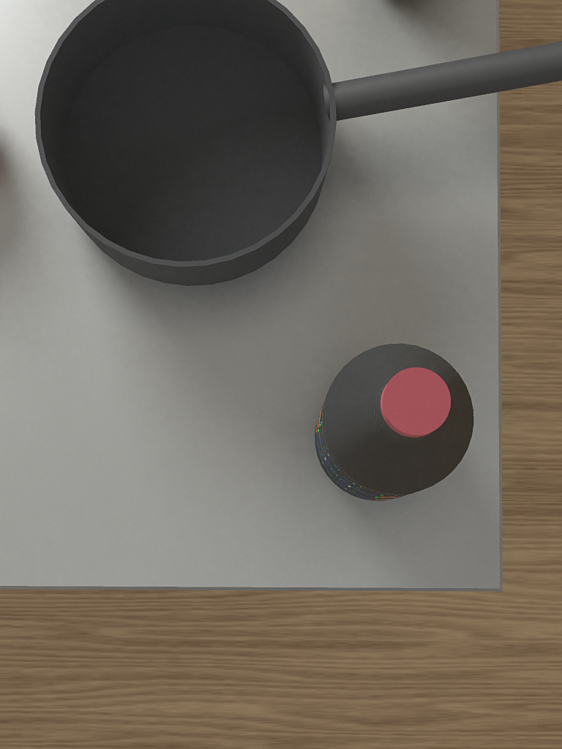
Given the bottle at 394,423 and pixel 500,63, return the one farther from the camera. pixel 500,63
For this image, is the camera closer to the pot at 216,127 or not, when compared with pixel 188,609? yep
By what amount is pixel 530,132 deeper than pixel 197,99, in centimeters? about 62 cm
Give the depth of pixel 384,238 relative to the camera. In centimeters, please. about 110 cm
